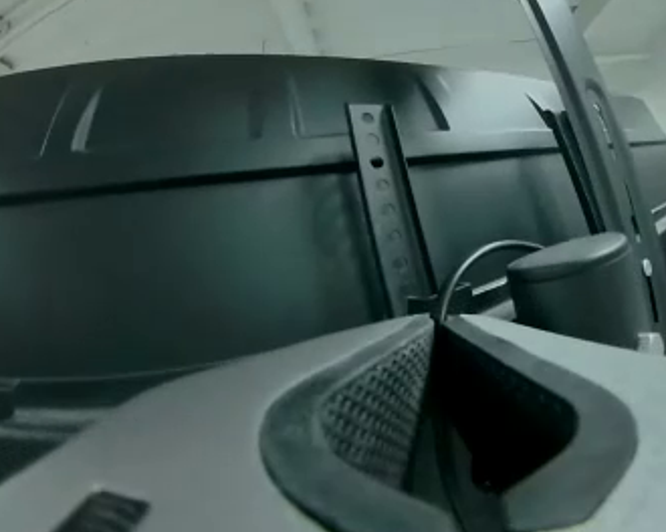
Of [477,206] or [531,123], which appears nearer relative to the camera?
[477,206]

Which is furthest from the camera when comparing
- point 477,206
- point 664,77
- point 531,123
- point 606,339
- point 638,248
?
point 664,77

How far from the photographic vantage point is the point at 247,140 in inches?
8.10

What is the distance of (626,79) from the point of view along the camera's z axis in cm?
185.6

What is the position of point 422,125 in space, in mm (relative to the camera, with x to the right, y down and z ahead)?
(72, -118, 233)

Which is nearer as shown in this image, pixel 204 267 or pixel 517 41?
pixel 204 267

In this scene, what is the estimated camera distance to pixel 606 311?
80 millimetres

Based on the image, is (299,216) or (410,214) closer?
(410,214)

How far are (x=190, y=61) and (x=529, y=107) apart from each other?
356 millimetres

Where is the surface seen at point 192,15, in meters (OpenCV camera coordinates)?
(-0.878, -1.258, 1.336)

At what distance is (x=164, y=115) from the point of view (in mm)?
202

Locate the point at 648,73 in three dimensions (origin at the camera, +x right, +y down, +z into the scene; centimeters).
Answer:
(310.5, -179.8, 153.7)

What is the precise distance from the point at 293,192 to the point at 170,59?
6.47 inches

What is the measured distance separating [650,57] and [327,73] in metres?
3.71

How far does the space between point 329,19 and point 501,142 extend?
73.60 inches

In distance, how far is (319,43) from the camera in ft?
5.71

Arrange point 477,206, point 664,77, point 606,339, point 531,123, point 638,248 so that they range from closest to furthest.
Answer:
1. point 606,339
2. point 638,248
3. point 477,206
4. point 531,123
5. point 664,77

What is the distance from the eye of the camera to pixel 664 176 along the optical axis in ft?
1.00

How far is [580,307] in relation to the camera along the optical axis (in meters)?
0.08

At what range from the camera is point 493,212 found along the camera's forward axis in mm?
223

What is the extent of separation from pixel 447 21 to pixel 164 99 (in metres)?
2.15

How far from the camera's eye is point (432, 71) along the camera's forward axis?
26.7 cm

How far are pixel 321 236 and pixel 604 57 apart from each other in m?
3.42
